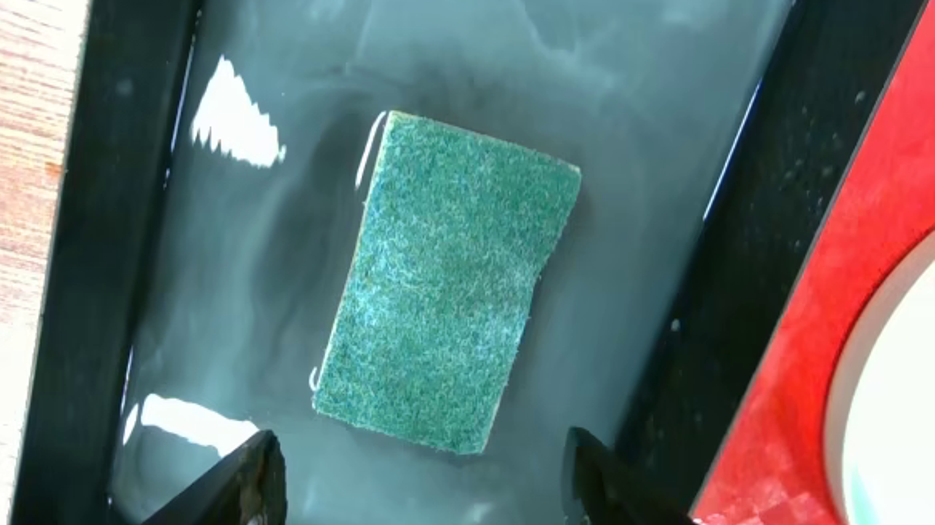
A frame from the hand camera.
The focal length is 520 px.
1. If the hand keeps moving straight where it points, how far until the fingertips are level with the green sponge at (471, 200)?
roughly 6.2 cm
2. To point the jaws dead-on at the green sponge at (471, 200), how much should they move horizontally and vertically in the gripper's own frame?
right by 1.3 cm / up by 2.9 cm
